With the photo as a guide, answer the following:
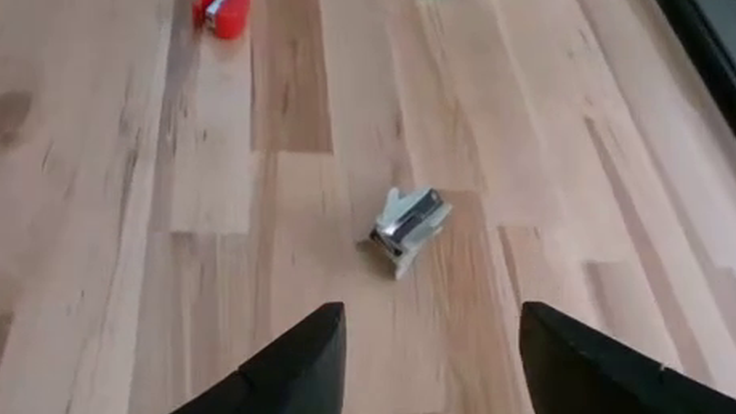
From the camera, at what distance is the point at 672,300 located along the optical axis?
0.940 ft

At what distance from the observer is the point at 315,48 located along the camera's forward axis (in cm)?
32.5

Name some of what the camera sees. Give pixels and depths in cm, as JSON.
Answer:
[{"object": "small silver stapler", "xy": [406, 228], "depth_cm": 24.2}]

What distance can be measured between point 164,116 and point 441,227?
153mm

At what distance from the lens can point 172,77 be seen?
11.23 inches

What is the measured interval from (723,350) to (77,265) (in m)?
0.330

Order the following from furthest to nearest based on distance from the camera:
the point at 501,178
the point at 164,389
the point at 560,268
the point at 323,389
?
the point at 501,178 > the point at 560,268 > the point at 164,389 > the point at 323,389

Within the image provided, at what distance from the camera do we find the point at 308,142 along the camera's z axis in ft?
0.932

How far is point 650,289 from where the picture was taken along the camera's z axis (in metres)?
0.287

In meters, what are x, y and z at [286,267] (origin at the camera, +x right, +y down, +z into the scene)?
(-0.037, 0.028, 0.241)

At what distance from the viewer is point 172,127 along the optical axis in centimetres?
26.8

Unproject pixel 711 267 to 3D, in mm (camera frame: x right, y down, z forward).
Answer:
(213, 37, 309)

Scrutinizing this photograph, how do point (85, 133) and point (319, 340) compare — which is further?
point (85, 133)

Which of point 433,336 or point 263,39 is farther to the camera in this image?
point 263,39

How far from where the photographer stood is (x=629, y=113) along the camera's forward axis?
1.221 ft

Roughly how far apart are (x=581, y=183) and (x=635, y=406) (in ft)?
0.915

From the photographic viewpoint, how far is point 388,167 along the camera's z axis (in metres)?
0.289

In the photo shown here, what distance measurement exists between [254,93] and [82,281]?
0.436ft
